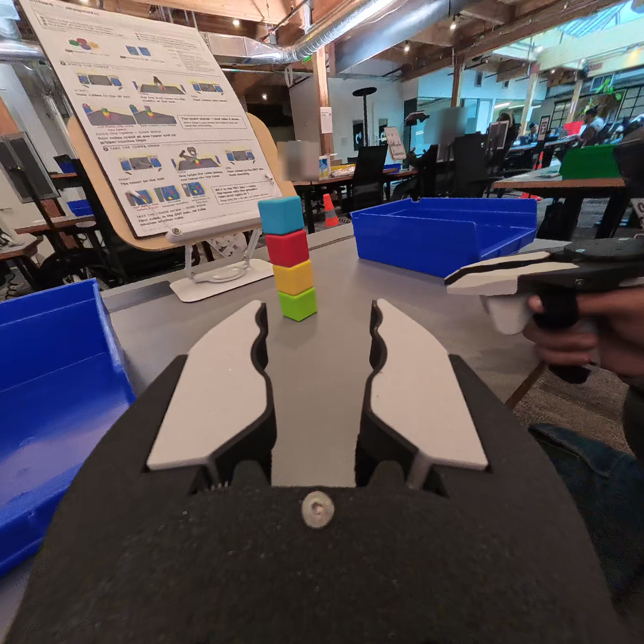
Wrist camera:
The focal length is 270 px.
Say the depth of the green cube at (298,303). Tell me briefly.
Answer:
The green cube at (298,303) lies at roughly 38.9 cm from the camera.
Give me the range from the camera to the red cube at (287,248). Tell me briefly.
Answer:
In camera coordinates, the red cube at (287,248) has a depth of 35.3 cm.
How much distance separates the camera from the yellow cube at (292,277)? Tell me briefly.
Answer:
The z-distance from the camera to the yellow cube at (292,277) is 37.2 cm.
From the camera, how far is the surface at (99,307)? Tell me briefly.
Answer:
The estimated depth of the surface at (99,307) from the camera is 26.9 cm.
